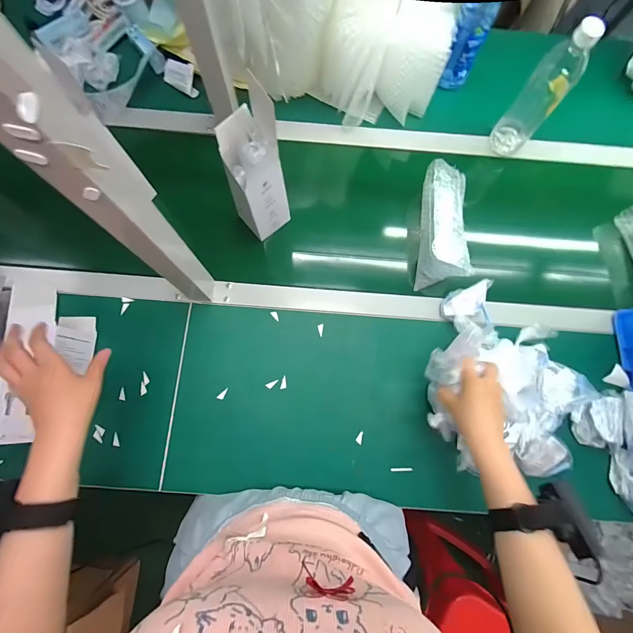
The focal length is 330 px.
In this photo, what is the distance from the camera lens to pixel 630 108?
2.334 ft

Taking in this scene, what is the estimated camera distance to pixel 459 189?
0.58 metres

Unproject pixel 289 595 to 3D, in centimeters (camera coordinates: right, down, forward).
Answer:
(-1.7, 18.3, 21.9)

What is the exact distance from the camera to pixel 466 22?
1.886ft

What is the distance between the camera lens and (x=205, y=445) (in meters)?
0.54

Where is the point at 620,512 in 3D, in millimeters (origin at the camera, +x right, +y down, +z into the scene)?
(463, 299, 504)

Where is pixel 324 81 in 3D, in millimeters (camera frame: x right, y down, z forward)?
(16, -450, 637)

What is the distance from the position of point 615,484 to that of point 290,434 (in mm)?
516

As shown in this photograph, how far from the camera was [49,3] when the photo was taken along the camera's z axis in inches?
27.99

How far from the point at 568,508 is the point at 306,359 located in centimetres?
39.2

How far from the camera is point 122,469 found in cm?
51.0

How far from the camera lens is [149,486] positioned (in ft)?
1.65

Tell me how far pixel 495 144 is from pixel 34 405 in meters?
0.84

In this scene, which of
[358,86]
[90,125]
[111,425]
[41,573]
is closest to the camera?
[41,573]

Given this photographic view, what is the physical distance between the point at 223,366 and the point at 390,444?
302 mm

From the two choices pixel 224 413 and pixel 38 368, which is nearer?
pixel 38 368

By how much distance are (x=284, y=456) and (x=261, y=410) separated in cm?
8.4

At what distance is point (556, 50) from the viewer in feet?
1.65

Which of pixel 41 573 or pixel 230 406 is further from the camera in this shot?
pixel 230 406

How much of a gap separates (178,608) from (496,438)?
36.1cm

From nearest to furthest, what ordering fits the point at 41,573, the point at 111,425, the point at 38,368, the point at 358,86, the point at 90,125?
the point at 41,573 < the point at 38,368 < the point at 90,125 < the point at 111,425 < the point at 358,86

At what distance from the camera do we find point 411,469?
0.51 metres

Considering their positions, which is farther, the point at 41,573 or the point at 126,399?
the point at 126,399
